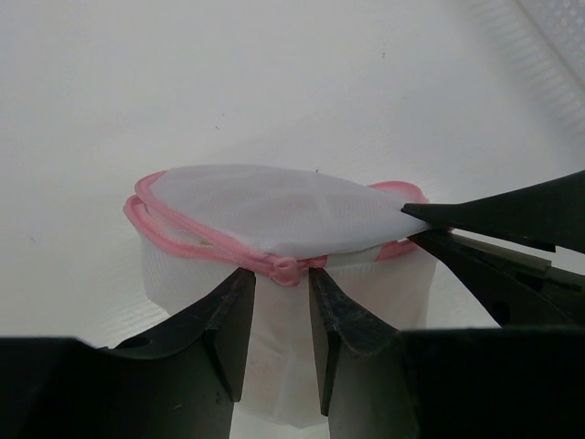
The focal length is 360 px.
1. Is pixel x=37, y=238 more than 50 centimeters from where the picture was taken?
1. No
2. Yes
1. No
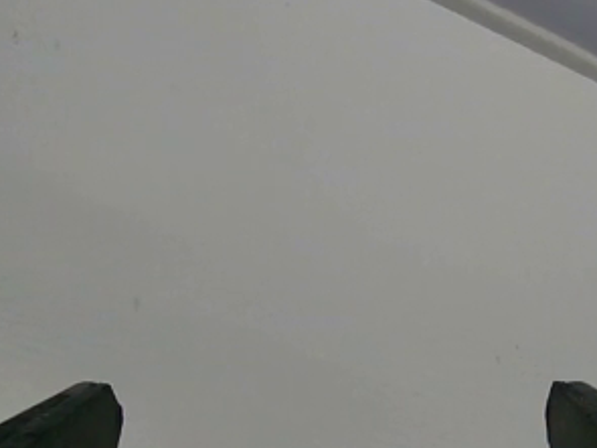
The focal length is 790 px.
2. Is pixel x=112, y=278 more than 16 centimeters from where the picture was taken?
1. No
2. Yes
2. Yes
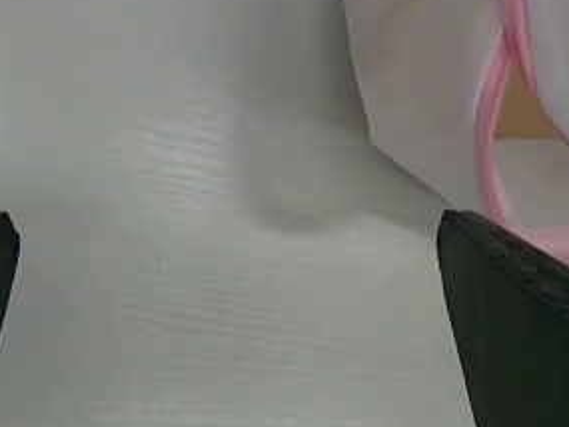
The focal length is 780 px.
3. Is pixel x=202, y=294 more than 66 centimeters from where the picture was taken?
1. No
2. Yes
1. No
